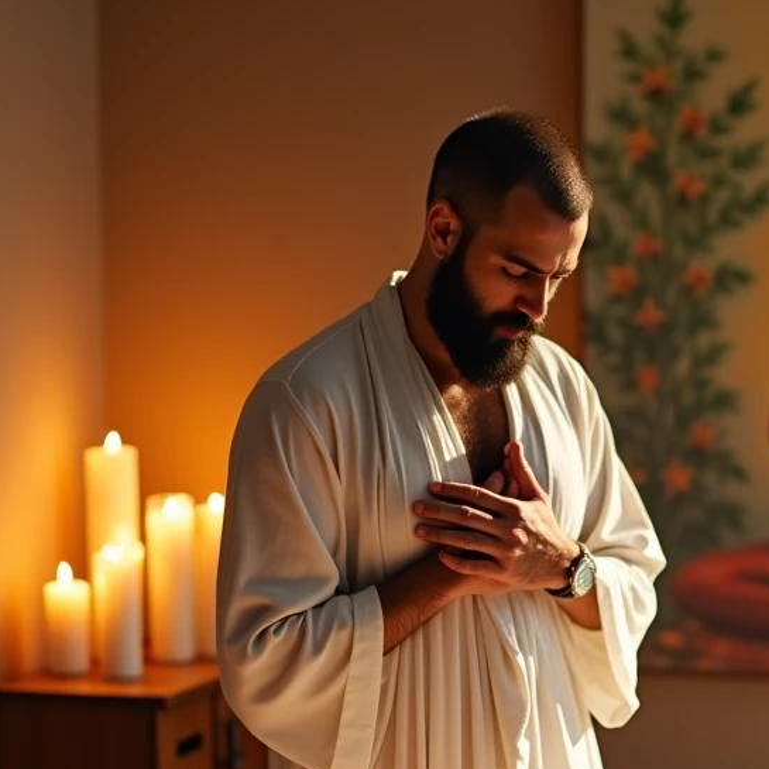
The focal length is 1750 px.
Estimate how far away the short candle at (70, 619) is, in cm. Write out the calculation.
Edges: (67, 562), (66, 677)
Actual size: about 21.0 cm
Size in the image = sqrt((67 - 66)^2 + (677 - 562)^2) = 115 px
Distance from the camera = focal length * actual size / size in the image = 1750 * 21.0 / 115 = 319.6 cm
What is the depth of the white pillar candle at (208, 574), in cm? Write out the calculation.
Edges: (210, 493), (209, 658)
Actual size: about 32.6 cm
Size in the image = sqrt((210 - 209)^2 + (658 - 493)^2) = 165 px
Distance from the camera = focal length * actual size / size in the image = 1750 * 32.6 / 165 = 345.8 cm
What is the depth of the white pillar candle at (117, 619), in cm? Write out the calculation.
Edges: (117, 542), (117, 680)
Actual size: about 25.3 cm
Size in the image = 680 - 542 = 138 px
Distance from the camera = focal length * actual size / size in the image = 1750 * 25.3 / 138 = 320.8 cm
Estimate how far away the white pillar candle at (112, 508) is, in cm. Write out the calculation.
Edges: (113, 431), (89, 569)
Actual size: about 26.7 cm
Size in the image = sqrt((113 - 89)^2 + (569 - 431)^2) = 140 px
Distance from the camera = focal length * actual size / size in the image = 1750 * 26.7 / 140 = 333.8 cm
